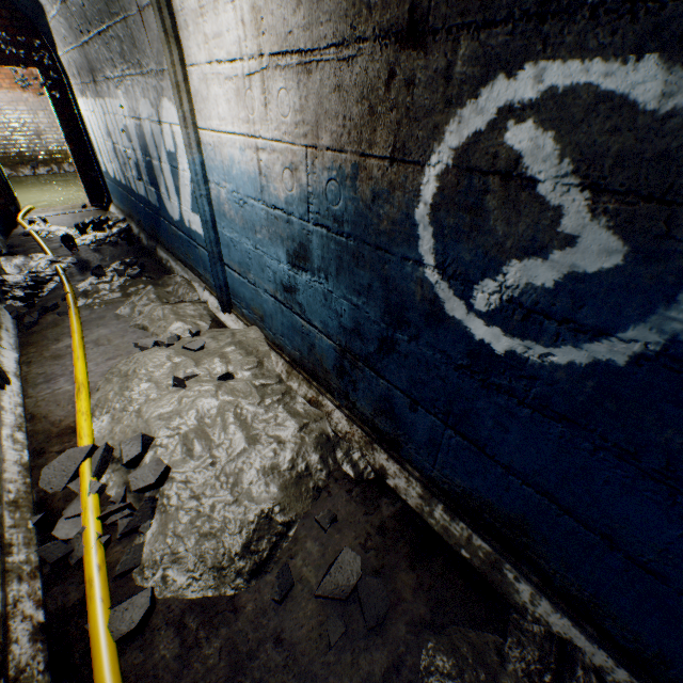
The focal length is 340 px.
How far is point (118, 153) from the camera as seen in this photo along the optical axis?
4.52 metres

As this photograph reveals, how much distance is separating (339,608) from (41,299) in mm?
4173

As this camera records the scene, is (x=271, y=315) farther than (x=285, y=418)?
Yes

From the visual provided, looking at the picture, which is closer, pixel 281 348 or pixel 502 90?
pixel 502 90

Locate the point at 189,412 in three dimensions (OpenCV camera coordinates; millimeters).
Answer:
(-957, 446, 2148)

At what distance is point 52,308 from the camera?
3422mm

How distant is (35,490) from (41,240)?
4.65 meters

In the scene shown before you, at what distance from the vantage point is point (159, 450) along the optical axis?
199cm

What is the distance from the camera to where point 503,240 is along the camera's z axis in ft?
3.34

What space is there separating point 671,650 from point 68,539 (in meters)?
2.40

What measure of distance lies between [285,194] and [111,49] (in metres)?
2.98

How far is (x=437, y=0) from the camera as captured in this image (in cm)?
92

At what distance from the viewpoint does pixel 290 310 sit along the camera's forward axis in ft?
7.43

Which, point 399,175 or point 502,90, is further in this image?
point 399,175

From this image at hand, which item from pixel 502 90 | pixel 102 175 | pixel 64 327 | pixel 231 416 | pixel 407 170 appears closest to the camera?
pixel 502 90

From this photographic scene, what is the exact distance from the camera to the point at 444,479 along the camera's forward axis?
1.65 meters

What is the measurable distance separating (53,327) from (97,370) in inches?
39.0

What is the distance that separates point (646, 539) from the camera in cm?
101

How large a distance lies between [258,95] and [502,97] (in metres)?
1.29

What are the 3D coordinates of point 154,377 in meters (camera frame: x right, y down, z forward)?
(-1.36, 0.26, 2.49)

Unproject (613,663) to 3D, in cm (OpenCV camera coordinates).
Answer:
(98, 116, 123)

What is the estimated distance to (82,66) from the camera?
4.32 metres

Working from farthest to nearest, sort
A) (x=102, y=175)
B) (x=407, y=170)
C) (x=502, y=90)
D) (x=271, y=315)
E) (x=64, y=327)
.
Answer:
(x=102, y=175), (x=64, y=327), (x=271, y=315), (x=407, y=170), (x=502, y=90)
